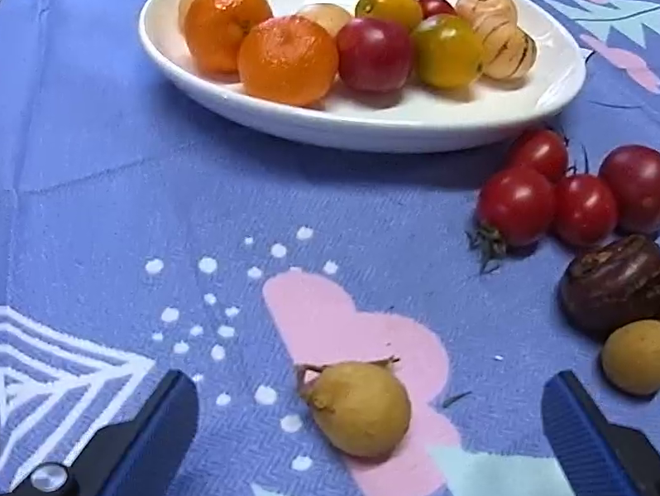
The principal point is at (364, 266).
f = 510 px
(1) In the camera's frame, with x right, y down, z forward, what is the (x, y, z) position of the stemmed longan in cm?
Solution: (-0.2, 4.4, 12.3)
